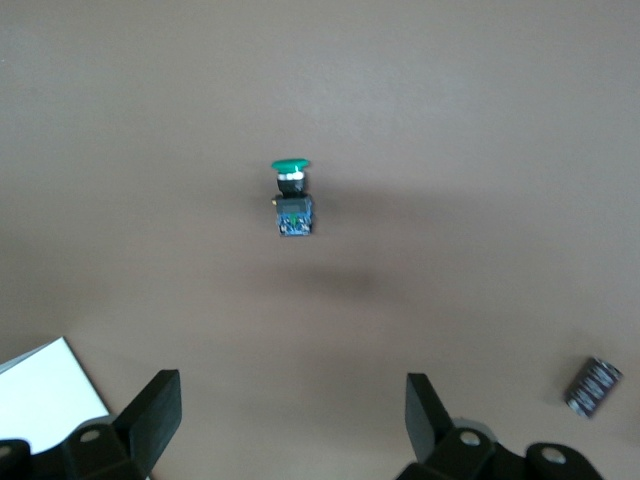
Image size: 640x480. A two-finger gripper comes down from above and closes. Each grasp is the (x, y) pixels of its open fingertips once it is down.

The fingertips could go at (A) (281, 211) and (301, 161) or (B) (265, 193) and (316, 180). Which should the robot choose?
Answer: B

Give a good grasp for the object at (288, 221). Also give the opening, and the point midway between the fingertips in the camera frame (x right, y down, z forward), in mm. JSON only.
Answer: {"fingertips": [[266, 196], [321, 196]], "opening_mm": 60, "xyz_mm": [-31, -48, 417]}

